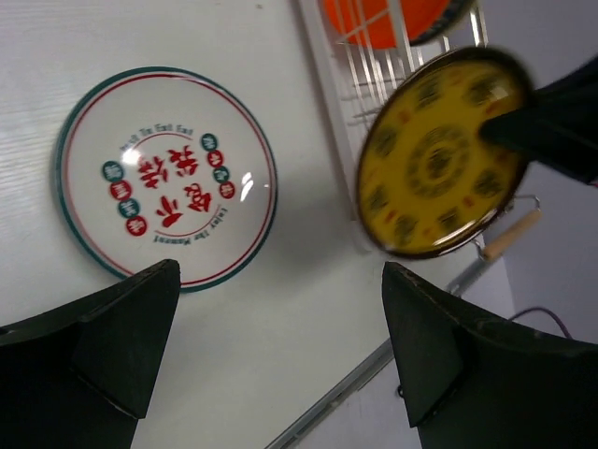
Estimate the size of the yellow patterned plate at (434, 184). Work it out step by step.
Physical span ≈ 14.8 cm
Edge pixels: (395, 255), (497, 51)
Apparent span = √((497 - 395)² + (255 - 51)²) = 228 px
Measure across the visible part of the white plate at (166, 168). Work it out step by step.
Physical span ≈ 19.7 cm
Edge pixels: (56, 152), (276, 200)
Apparent span = √((276 - 56)² + (200 - 152)²) = 225 px
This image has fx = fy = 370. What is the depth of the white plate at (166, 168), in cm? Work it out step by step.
Depth = focal length × physical span / apparent span = 370 × 19.7 / 225 = 32.4 cm
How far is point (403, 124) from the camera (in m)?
0.244
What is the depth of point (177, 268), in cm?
14.8
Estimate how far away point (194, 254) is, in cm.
34.5
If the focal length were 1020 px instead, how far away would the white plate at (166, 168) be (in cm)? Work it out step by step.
Depth = focal length × physical span / apparent span = 1020 × 19.7 / 225 = 89.3 cm
